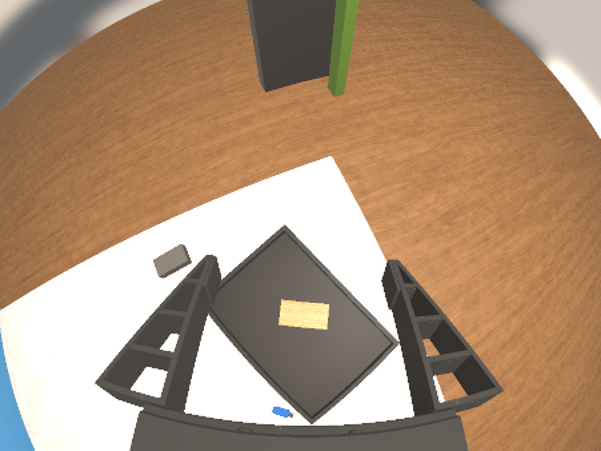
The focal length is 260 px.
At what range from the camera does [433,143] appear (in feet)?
5.09

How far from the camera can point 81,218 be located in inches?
55.16

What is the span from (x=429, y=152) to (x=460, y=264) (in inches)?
28.90

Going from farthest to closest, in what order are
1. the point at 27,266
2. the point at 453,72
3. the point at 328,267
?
the point at 453,72 > the point at 27,266 > the point at 328,267

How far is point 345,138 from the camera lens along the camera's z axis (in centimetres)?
155.1

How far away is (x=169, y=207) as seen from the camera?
4.632 ft

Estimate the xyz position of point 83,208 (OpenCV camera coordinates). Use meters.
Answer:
(-1.539, -0.127, 1.424)

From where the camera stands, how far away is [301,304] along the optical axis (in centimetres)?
36.5

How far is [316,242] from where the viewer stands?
0.43 meters

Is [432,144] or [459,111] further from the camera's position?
[459,111]

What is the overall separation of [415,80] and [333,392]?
7.147 ft

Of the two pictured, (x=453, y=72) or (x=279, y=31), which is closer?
(x=279, y=31)

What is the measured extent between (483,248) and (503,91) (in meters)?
1.77

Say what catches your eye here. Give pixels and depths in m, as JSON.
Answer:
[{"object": "plug", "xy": [283, 412], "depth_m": 0.339}, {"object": "block", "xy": [304, 314], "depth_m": 0.361}, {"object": "tray", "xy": [299, 352], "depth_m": 0.374}]

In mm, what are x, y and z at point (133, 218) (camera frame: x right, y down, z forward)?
(-1020, -49, 1394)

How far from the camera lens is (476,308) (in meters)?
1.21

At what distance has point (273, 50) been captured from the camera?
1369 mm

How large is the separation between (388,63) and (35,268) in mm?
3279
